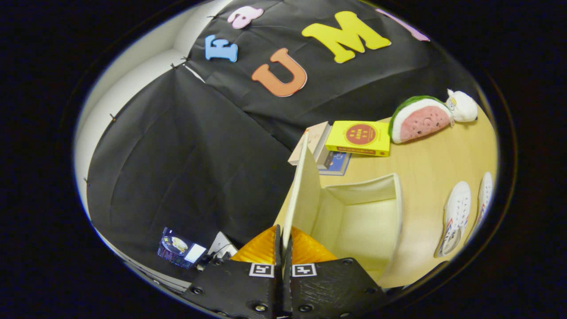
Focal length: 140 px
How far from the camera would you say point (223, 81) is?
About 81.3 cm.

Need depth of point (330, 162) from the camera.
About 61.4 cm.

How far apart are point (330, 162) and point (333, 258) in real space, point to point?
About 56.8 cm.

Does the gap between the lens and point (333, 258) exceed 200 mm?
No.

